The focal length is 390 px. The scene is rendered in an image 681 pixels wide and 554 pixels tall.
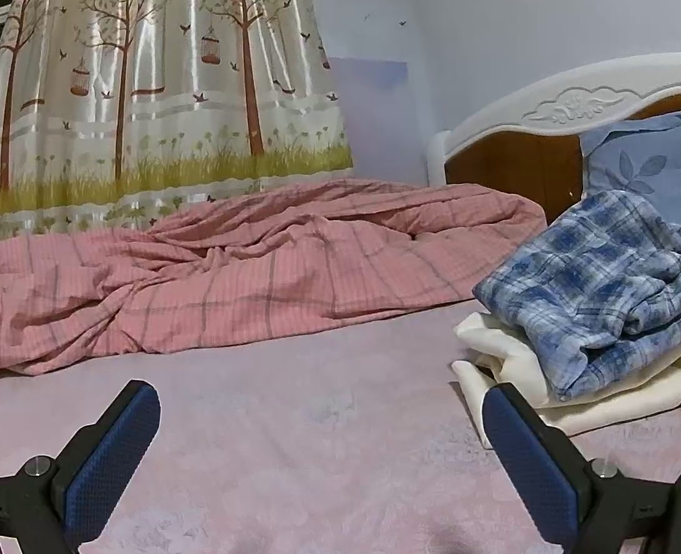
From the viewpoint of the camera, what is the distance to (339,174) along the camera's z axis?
1.291 m

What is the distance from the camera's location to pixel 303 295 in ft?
2.063

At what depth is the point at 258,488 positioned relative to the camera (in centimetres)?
25.0

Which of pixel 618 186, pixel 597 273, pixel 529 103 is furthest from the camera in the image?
pixel 529 103

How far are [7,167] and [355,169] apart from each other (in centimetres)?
124.5

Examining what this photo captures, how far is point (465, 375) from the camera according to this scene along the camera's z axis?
336mm

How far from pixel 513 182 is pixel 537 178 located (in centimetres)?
11.2

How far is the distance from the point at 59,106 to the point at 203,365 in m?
1.076

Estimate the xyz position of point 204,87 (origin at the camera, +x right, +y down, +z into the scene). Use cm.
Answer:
(-42.7, -60.8, 106.7)

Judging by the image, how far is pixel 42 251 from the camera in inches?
25.04

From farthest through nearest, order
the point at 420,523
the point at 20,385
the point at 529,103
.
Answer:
the point at 529,103 > the point at 20,385 > the point at 420,523

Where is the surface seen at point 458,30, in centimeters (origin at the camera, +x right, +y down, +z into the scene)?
(49.8, -100.2, 128.6)

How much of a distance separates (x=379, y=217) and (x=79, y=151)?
1007mm

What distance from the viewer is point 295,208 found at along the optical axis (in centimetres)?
86.0

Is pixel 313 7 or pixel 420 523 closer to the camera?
pixel 420 523

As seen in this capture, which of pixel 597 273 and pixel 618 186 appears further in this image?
pixel 618 186

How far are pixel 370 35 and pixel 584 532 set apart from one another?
1744 millimetres

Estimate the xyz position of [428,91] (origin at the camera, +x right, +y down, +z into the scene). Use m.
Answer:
(0.402, -0.823, 1.546)

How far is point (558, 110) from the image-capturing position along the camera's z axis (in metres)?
0.950

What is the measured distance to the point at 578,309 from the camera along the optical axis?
0.266 meters

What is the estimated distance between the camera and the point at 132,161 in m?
1.052

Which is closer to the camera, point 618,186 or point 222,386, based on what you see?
point 222,386

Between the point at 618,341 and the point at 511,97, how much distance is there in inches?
46.17
